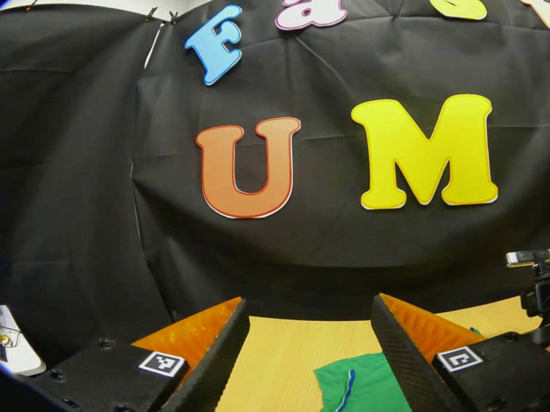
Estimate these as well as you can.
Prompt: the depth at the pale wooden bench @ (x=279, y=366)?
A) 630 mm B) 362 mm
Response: B

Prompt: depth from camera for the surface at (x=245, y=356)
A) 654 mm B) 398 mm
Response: B

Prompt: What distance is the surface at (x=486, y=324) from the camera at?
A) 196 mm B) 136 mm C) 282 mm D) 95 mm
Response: C

